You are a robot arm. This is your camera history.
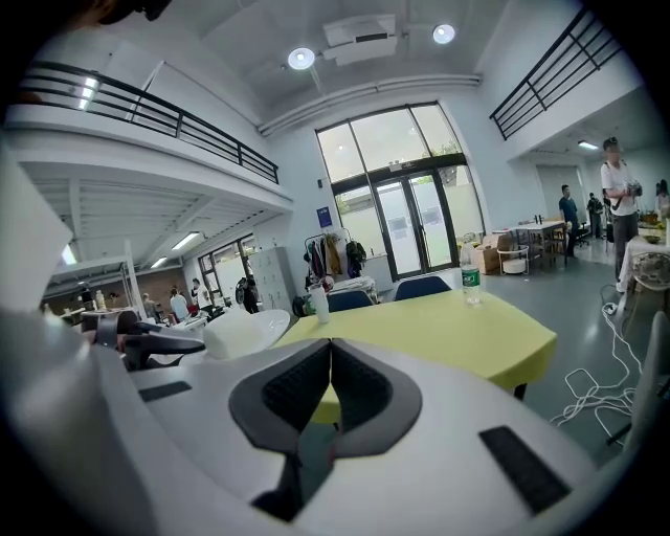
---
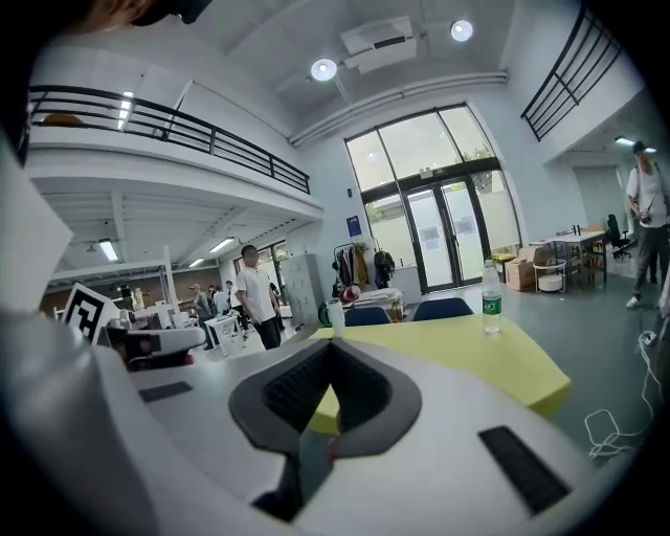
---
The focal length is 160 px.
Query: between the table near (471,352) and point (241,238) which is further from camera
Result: It would be point (241,238).
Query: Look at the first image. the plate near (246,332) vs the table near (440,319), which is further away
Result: the table
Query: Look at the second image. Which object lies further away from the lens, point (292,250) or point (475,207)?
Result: Point (292,250) is more distant.
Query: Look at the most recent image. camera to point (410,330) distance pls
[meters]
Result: Looks like 0.79 m.
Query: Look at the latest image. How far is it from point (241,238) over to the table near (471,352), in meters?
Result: Straight line: 5.48 m.
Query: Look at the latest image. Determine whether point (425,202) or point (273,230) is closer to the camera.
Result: Looks like point (425,202).
